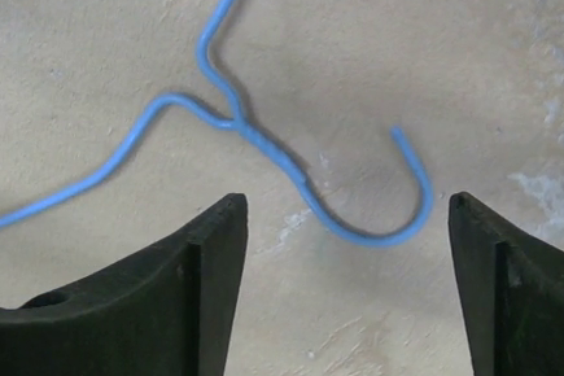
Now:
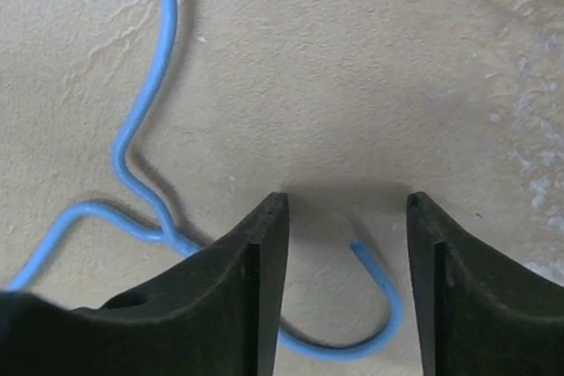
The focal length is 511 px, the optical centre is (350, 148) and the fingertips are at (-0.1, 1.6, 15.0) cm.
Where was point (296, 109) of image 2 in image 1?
[350, 32]
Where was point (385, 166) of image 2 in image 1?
[422, 83]
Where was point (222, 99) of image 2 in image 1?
[290, 21]
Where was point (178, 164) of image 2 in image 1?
[250, 77]
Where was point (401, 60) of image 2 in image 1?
out of view
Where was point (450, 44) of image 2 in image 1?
out of view
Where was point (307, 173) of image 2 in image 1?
[357, 87]
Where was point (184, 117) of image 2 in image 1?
[259, 36]
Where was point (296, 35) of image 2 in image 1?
out of view
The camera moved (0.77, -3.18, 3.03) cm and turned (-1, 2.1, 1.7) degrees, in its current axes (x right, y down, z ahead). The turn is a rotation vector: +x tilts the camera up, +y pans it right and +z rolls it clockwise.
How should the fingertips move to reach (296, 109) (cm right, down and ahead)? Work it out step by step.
Match in image 1: (350, 32)
Lens distortion: small
Without the rotation = (350, 32) rotated by (1, -2.1, -1.7) degrees = (328, 23)
Parallax in y = 23 - 109 = -86 px
Pixels from centre = 23 - 148 = -125 px
Depth = (focal length * move down - pixels from centre * move ahead) / parallax = (511 * (-3.18) - (-125) * 3.03) / (-86) = (-1624.98 - (-378.75)) / (-86) = -1246.23 / (-86) = 14.5 cm
Right of the camera = (x - centre x) * depth / focal length = (296 - 350) * 14.5 / 511 = -1.5 cm
Down from the camera = (y - centre y) * depth / focal length = (109 - 148) * 14.5 / 511 = -1.1 cm
From the fingertips = (right, down, depth) - fingertips = (-1.5, -1.1, 14.5) - (-0.1, 1.6, 15.0) = (-1.4, -2.7, -0.5) cm
Would the fingertips close on that exact spot? no
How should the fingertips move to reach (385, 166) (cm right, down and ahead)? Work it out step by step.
Match in image 1: (422, 83)
Lens distortion: small
Without the rotation = (422, 83) rotated by (1, -2.1, -1.7) degrees = (401, 72)
Parallax in y = 72 - 166 = -94 px
Pixels from centre = 72 - 148 = -76 px
Depth = (focal length * move down - pixels from centre * move ahead) / parallax = (511 * (-3.18) - (-76) * 3.03) / (-94) = (-1624.98 - (-230.28)) / (-94) = -1394.7 / (-94) = 14.8 cm
Right of the camera = (x - centre x) * depth / focal length = (385 - 350) * 14.8 / 511 = 1.0 cm
Down from the camera = (y - centre y) * depth / focal length = (166 - 148) * 14.8 / 511 = 0.5 cm
From the fingertips = (right, down, depth) - fingertips = (1.0, 0.5, 14.8) - (-0.1, 1.6, 15.0) = (1.1, -1.1, -0.2) cm
Would the fingertips close on that exact spot? maybe
